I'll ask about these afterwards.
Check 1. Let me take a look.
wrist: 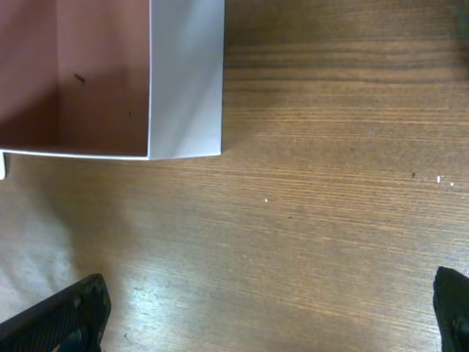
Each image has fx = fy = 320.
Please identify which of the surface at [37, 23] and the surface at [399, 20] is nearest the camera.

The surface at [399, 20].

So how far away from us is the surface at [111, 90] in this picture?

31.7 cm.

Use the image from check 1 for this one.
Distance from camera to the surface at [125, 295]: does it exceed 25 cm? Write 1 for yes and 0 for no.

1

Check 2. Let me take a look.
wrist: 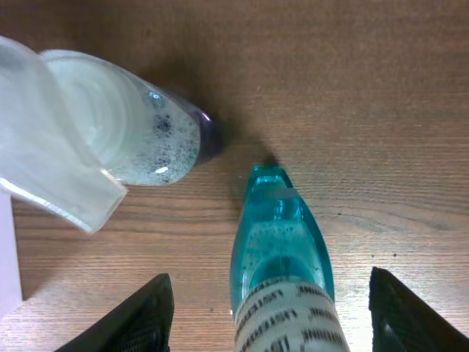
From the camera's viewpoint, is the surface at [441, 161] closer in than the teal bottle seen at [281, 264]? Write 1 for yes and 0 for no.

0

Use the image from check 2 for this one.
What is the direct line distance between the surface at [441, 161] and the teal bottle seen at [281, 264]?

19.7 cm.

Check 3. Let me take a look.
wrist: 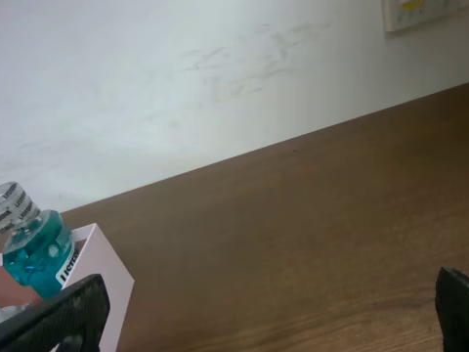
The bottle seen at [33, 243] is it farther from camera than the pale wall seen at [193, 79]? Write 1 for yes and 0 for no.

0

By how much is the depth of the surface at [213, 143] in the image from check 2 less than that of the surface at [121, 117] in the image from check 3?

35.1 cm.

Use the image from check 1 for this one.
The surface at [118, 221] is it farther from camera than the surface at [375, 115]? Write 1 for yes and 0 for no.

1

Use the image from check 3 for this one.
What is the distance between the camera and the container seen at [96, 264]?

33.3 cm.

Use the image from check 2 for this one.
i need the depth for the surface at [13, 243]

25.1 cm.

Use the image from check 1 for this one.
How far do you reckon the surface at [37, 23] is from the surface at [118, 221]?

20.8 cm.

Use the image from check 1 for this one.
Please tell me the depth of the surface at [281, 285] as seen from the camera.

26.3 cm.

